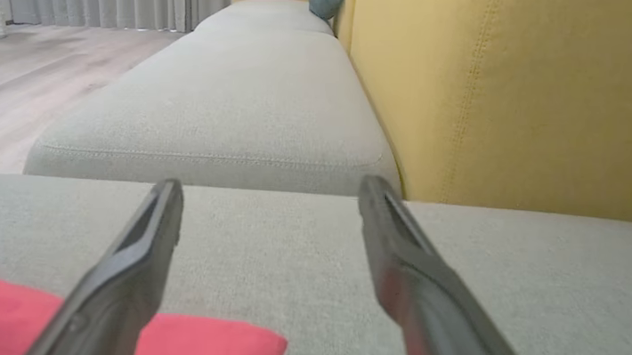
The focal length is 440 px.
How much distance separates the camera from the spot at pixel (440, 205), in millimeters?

469

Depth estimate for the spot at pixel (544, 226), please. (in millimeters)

440

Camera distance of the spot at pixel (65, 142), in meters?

0.597

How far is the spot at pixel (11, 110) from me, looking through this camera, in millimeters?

1611

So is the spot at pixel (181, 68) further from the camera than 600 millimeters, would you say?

yes

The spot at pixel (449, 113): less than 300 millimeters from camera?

no

